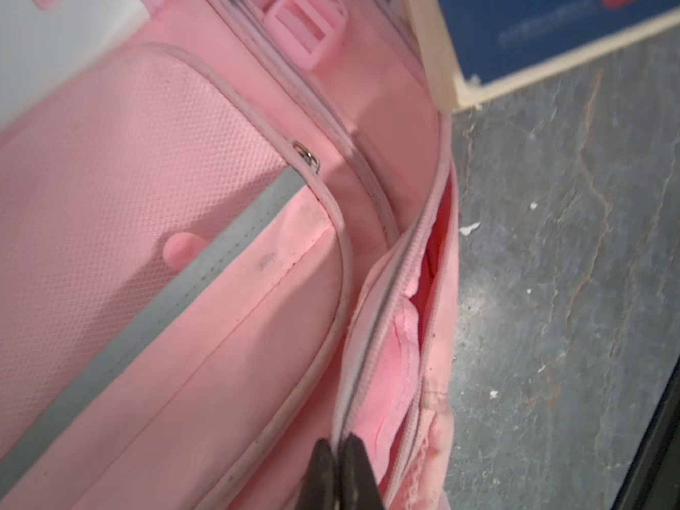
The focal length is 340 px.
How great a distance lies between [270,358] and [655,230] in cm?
31.0

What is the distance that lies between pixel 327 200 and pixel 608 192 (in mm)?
244

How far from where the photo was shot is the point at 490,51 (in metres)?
0.089

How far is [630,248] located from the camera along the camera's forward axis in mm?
260

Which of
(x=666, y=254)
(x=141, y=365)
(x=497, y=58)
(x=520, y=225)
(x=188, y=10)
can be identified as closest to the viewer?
(x=497, y=58)

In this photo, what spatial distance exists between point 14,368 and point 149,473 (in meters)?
0.057

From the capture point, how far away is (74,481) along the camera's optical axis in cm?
11.4

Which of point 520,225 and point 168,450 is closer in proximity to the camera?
point 168,450

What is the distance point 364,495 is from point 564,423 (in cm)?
22.7

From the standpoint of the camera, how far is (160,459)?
0.394 feet

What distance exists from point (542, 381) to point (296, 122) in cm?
22.2

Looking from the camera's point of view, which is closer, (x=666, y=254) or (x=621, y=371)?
(x=621, y=371)

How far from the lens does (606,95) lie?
0.272 metres

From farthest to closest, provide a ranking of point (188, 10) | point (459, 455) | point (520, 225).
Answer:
point (520, 225)
point (459, 455)
point (188, 10)

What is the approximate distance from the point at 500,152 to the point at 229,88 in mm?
192

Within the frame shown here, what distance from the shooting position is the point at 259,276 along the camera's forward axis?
12.9 cm

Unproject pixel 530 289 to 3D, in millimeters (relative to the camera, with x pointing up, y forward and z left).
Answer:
(-23, 238, -133)

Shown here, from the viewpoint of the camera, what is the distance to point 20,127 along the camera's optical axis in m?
0.133

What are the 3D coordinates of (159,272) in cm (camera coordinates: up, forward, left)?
(-0.6, 12.8, 6.7)

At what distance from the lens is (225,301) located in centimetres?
12.6

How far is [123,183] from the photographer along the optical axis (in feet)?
0.425

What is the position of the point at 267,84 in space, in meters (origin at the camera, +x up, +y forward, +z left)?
(0.072, 0.155, 0.033)

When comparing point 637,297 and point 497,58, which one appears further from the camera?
point 637,297
